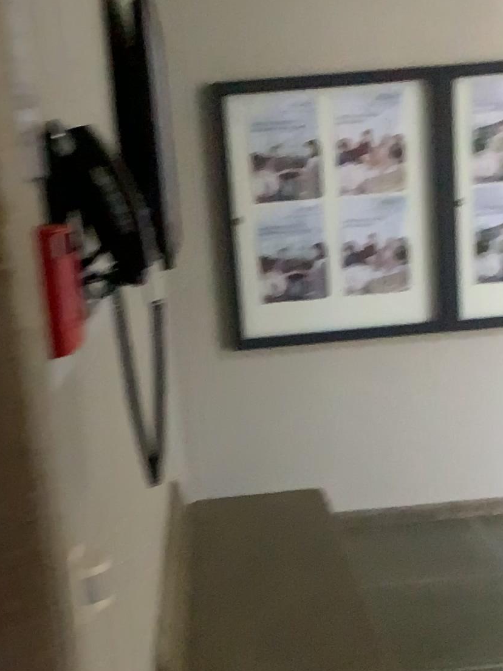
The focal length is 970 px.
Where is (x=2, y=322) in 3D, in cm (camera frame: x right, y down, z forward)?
(-22, -1, 86)

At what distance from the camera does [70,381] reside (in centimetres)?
98

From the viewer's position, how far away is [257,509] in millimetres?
3298

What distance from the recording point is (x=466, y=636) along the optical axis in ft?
10.6

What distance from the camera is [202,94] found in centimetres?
412

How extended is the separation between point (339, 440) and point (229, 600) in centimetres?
185

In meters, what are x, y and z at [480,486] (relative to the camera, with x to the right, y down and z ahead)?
(1.06, 0.70, 4.44)

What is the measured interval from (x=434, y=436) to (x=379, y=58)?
167cm

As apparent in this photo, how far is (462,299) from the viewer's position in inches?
170

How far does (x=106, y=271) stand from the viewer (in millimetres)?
1347

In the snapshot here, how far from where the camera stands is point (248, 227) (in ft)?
13.8

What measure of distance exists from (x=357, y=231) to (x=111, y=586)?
9.99 feet

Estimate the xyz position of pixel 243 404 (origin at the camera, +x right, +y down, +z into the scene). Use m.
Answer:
(-0.04, 0.31, 4.35)

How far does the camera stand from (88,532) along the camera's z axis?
3.54ft

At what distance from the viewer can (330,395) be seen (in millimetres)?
4349
